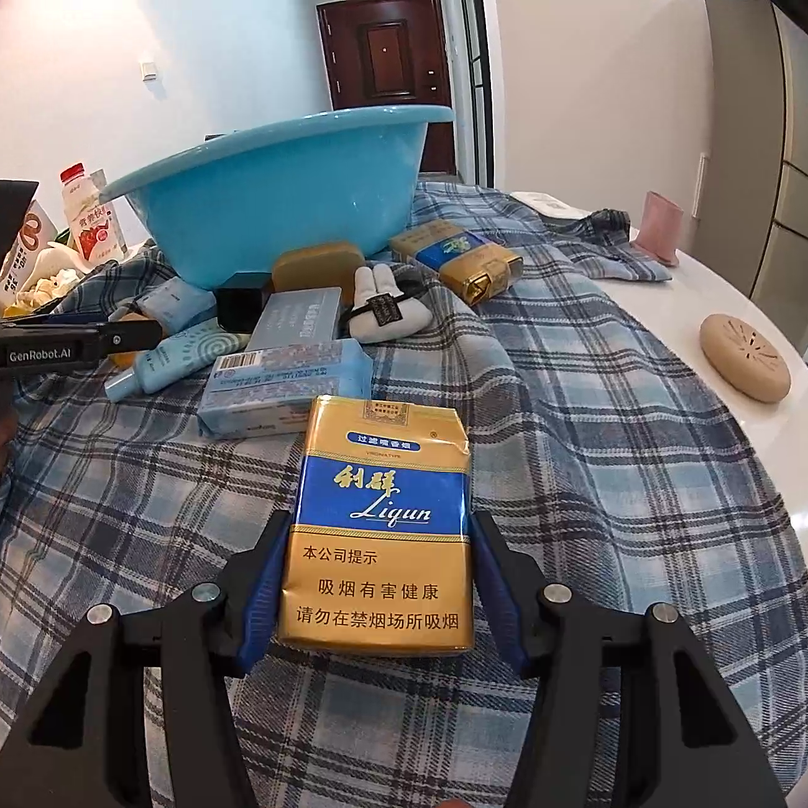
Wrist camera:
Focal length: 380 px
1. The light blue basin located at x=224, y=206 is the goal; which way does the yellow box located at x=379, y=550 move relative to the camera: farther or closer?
farther
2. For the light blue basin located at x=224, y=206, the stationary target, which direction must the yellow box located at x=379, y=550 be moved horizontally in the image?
left
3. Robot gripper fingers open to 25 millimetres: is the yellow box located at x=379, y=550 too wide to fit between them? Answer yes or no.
yes
